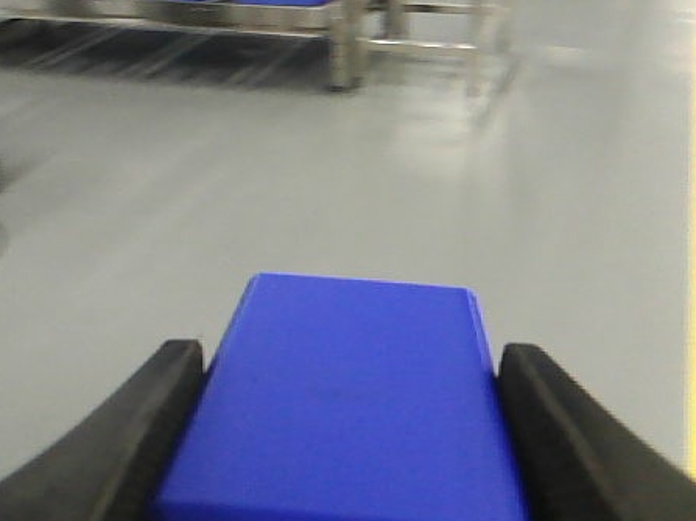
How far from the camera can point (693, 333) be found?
5.515 feet

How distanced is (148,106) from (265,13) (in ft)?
1.937

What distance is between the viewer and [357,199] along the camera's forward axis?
7.424ft

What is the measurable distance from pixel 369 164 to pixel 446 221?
1.435ft

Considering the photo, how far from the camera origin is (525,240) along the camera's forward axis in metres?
2.029

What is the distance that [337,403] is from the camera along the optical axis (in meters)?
0.106

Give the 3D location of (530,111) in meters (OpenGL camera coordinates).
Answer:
(0.660, 0.543, -2.757)

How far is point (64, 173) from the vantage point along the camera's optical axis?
8.227 feet

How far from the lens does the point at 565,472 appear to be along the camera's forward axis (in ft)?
0.285

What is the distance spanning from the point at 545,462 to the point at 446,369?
0.083 feet

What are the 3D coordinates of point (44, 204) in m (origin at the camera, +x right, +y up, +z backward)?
(-0.912, 0.170, -2.325)

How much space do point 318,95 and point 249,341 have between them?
295.0 centimetres

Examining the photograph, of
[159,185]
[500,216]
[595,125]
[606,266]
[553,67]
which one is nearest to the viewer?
[606,266]

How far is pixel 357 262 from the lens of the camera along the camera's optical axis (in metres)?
1.977

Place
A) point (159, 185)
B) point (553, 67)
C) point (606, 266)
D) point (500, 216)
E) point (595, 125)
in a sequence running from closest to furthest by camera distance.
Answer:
point (606, 266), point (500, 216), point (159, 185), point (595, 125), point (553, 67)

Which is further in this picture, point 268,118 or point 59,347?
point 268,118

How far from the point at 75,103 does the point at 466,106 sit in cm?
153.3

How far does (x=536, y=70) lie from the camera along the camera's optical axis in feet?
10.201

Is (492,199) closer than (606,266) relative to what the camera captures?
No

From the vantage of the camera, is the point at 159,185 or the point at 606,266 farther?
the point at 159,185

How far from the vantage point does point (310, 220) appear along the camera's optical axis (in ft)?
7.124

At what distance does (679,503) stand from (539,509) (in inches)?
0.74

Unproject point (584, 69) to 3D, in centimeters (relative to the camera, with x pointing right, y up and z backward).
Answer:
(96.7, 78.4, -310.0)
